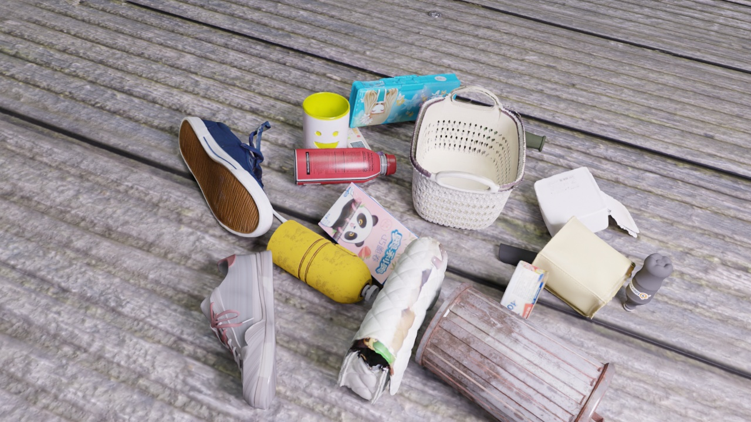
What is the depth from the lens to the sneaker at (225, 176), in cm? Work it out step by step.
Opposite edges: (225, 125), (226, 229)
True size across the line of sight ≈ 17.3 cm
Size in pixels = √((226 − 225)² + (229 − 125)²) = 104 px
Focal length ≈ 540 px
Depth = focal length × true size / size in pixels = 540 × 17.3 / 104 = 89.8 cm
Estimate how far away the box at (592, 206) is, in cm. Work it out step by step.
Opposite edges: (534, 183), (637, 236)
True size across the line of sight ≈ 19.3 cm
Size in pixels = √((637 − 534)² + (236 − 183)²) = 116 px
Depth = focal length × true size / size in pixels = 540 × 19.3 / 116 = 89.8 cm
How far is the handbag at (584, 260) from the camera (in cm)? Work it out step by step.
Opposite edges: (547, 242), (615, 295)
True size across the line of sight ≈ 12.6 cm
Size in pixels = √((615 − 547)² + (295 − 242)²) = 86 px
Depth = focal length × true size / size in pixels = 540 × 12.6 / 86 = 79.1 cm
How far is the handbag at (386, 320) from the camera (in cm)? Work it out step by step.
Opposite edges: (434, 239), (358, 396)
True size across the line of sight ≈ 21.9 cm
Size in pixels = √((434 − 358)² + (396 − 239)²) = 174 px
Depth = focal length × true size / size in pixels = 540 × 21.9 / 174 = 68.0 cm
